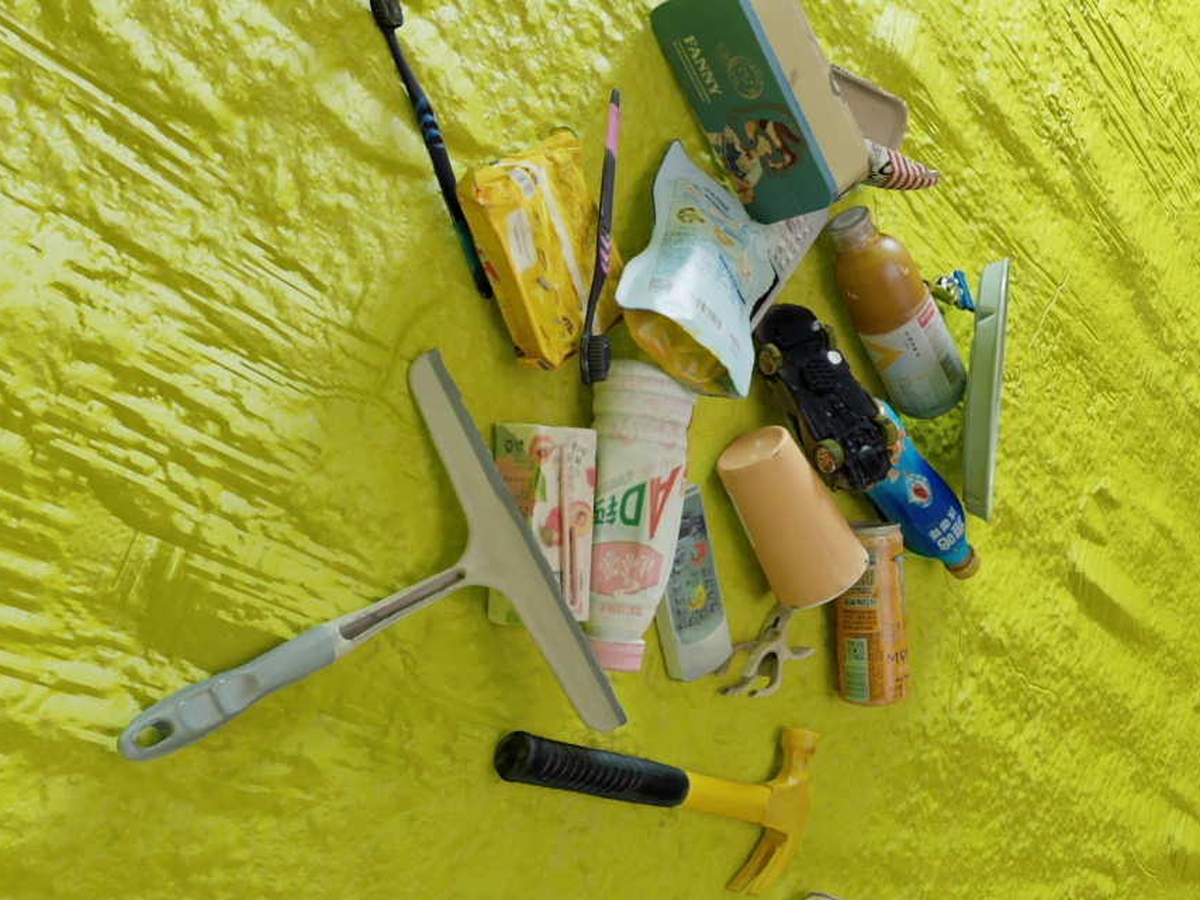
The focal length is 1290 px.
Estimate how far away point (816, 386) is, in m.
0.954
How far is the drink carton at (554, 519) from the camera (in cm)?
79.2
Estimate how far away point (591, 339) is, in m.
0.782
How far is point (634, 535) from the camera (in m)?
0.800
